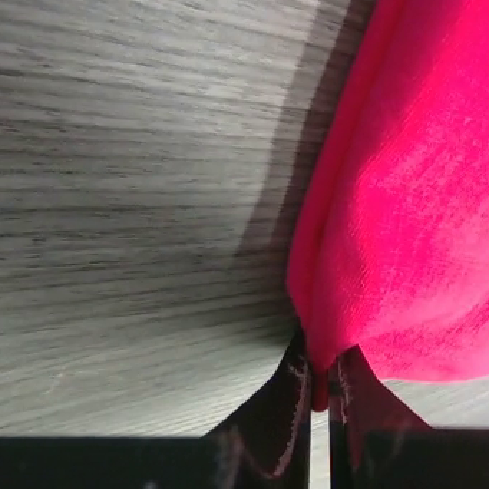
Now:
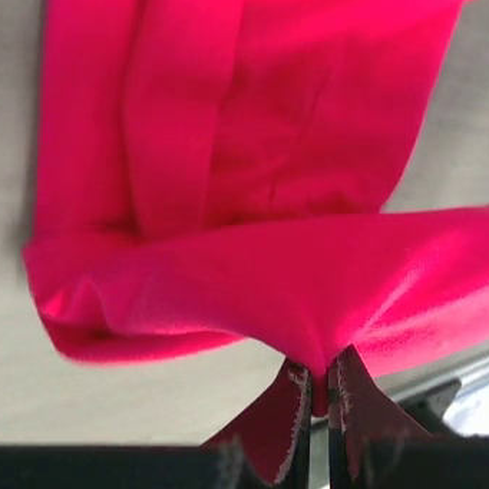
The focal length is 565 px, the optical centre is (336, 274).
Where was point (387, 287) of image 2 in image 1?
moved
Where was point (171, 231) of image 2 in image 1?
out of view
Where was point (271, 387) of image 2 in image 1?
on the gripper
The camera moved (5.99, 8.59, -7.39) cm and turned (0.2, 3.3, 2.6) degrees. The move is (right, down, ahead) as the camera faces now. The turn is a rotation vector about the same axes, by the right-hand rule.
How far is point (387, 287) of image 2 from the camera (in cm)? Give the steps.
Same point in image 1: it moved, so can't triangulate
Depth by eye ≈ 15.9 cm
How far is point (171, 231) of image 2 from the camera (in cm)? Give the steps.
Same point in image 1: out of view, so can't triangulate
Depth by eye ≈ 24.0 cm
